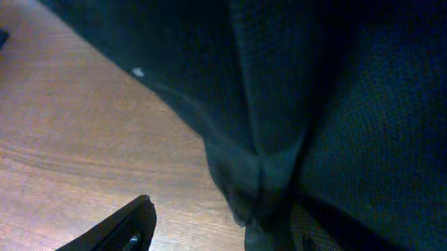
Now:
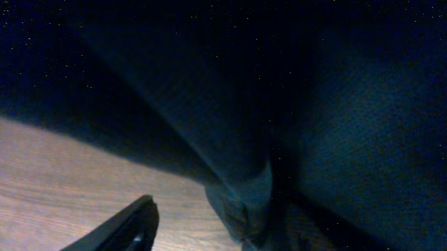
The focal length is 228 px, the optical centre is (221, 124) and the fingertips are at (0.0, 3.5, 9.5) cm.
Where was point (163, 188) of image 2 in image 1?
[171, 157]
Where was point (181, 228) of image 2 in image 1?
[190, 196]
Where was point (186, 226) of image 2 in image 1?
[195, 194]
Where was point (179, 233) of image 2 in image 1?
[188, 202]
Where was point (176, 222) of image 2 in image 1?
[184, 190]
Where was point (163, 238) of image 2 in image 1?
[171, 206]
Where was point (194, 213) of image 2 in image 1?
[204, 182]
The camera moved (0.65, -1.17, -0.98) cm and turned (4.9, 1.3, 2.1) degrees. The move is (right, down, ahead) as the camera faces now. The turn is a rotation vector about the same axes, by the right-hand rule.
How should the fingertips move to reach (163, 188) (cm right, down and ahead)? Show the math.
Same point in image 1: (171, 157)
Lens distortion: small
Without the rotation = (171, 157) rotated by (-4.9, -1.3, -2.1) degrees = (166, 179)
Parallax in y = 179 - 188 = -9 px, too small to triangulate
Depth by eye ≈ 23.0 cm
Right of the camera = (x - centre x) · depth / focal length = (163 - 221) · 23.0 / 228 = -5.9 cm
Down from the camera = (y - centre y) · depth / focal length = (188 - 124) · 23.0 / 228 = 6.5 cm
Offset = (right, down, depth) - fingertips = (-5.9, 6.5, 23.0) - (0.0, 3.5, 9.5) = (-5.9, 3.0, 13.5) cm
Between the fingers? no
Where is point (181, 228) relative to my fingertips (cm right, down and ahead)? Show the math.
Same point in image 1: (190, 196)
Lens distortion: small
Without the rotation = (190, 196) rotated by (-4.9, -1.3, -2.1) degrees = (187, 220)
Parallax in y = 220 - 228 = -8 px, too small to triangulate
Depth by eye ≈ 20.9 cm
Right of the camera = (x - centre x) · depth / focal length = (181 - 221) · 20.9 / 228 = -3.7 cm
Down from the camera = (y - centre y) · depth / focal length = (228 - 124) · 20.9 / 228 = 9.5 cm
Offset = (right, down, depth) - fingertips = (-3.7, 9.5, 20.9) - (0.0, 3.5, 9.5) = (-3.7, 6.0, 11.4) cm
Between the fingers? no
